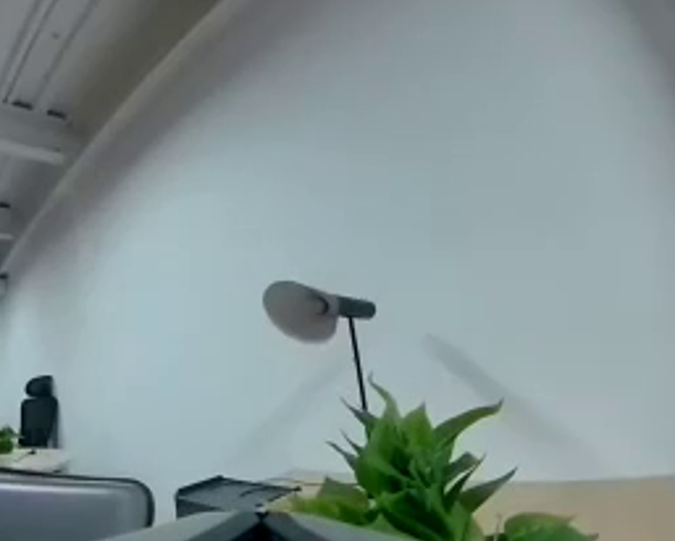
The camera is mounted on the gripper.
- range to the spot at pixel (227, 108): 1.5 meters
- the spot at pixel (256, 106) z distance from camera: 1.4 meters
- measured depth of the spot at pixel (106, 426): 1.8 meters
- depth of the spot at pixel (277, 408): 1.2 meters
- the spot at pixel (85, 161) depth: 2.2 meters
